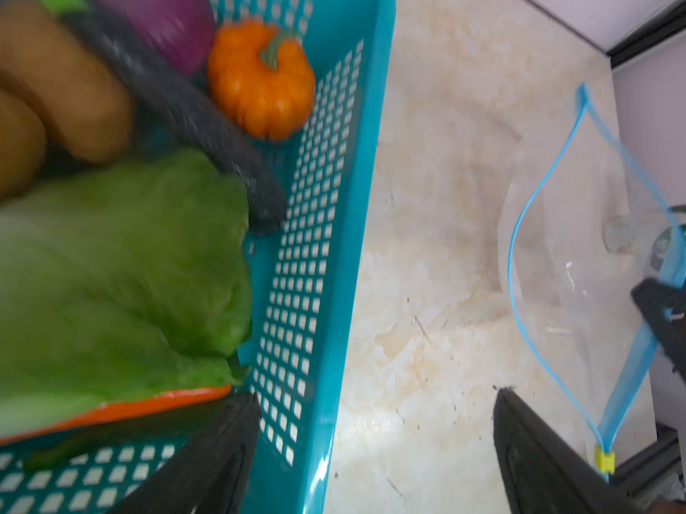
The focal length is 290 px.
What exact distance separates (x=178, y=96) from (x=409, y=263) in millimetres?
231

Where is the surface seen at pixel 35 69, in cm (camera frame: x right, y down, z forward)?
(-15.3, -8.8, 15.8)

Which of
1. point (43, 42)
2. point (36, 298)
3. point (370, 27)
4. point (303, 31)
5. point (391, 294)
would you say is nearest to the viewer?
point (36, 298)

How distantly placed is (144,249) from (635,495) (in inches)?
27.69

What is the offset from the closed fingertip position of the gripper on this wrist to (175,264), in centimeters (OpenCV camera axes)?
(-8.5, -4.4, 4.5)

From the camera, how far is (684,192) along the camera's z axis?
0.472 meters

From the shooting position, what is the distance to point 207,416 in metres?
0.210

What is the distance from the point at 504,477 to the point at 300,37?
0.287 m

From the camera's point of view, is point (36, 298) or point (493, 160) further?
point (493, 160)

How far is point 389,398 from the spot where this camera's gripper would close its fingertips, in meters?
0.207

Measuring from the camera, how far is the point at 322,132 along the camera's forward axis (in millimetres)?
218

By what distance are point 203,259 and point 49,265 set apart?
52 millimetres

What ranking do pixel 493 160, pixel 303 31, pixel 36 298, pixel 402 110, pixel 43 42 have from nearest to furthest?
pixel 36 298 < pixel 43 42 < pixel 303 31 < pixel 402 110 < pixel 493 160

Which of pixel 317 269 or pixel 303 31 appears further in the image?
pixel 303 31

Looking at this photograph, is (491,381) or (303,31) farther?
(491,381)

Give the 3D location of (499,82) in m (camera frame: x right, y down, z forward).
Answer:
(0.229, -0.237, 0.386)

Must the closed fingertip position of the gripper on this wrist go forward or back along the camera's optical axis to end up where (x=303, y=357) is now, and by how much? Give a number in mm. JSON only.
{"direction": "forward", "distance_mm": 76}

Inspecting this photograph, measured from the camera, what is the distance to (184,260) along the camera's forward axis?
0.469 feet

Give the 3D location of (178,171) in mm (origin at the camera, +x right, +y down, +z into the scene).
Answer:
(-90, -45, 169)

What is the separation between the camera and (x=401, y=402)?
28.7cm

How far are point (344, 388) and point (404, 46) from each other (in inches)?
14.06

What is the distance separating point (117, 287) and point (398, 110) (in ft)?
0.966

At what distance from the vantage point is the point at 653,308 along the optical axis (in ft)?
0.526

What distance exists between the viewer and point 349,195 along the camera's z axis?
0.169 m

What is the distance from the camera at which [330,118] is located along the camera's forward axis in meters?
0.213

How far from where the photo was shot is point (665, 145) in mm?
493

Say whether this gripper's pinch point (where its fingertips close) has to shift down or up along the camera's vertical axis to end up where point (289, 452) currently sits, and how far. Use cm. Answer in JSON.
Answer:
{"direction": "down", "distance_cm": 5.2}
